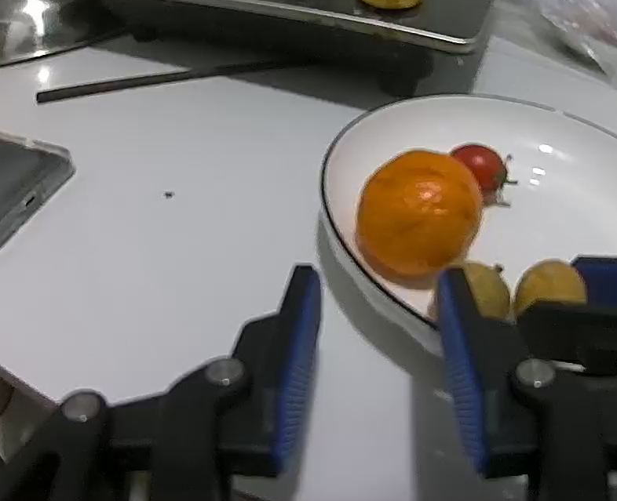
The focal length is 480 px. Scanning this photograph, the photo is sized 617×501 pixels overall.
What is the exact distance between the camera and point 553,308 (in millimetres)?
120

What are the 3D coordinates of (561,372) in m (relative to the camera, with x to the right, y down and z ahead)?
(0.044, 0.024, 0.076)

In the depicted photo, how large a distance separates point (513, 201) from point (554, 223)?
2.3 cm

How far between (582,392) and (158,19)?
365 millimetres

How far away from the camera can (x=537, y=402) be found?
0.07m

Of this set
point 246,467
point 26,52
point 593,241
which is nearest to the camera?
point 246,467

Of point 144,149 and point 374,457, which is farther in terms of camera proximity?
point 144,149

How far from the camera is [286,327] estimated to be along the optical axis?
10.0 centimetres

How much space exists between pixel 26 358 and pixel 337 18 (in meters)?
0.23

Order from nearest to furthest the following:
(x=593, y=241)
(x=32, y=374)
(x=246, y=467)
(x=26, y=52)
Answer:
(x=246, y=467)
(x=32, y=374)
(x=593, y=241)
(x=26, y=52)

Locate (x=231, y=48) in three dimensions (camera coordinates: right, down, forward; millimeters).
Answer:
(-64, -154, 347)

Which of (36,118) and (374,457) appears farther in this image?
(36,118)

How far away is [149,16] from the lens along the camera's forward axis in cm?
32.6

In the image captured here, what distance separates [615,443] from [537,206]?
0.17m

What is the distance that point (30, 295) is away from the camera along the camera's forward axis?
16.7 cm

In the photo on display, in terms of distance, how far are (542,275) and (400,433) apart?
2.57 inches

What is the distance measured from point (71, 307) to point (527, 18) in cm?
57.6

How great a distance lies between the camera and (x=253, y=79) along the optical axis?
1.039 feet

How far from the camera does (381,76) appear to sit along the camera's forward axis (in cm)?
30.0

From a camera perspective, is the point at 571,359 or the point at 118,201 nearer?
the point at 571,359

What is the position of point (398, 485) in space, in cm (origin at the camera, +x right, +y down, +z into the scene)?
(2.3, 6.8, 12.4)

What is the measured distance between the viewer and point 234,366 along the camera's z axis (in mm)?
85

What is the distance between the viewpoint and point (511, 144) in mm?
234
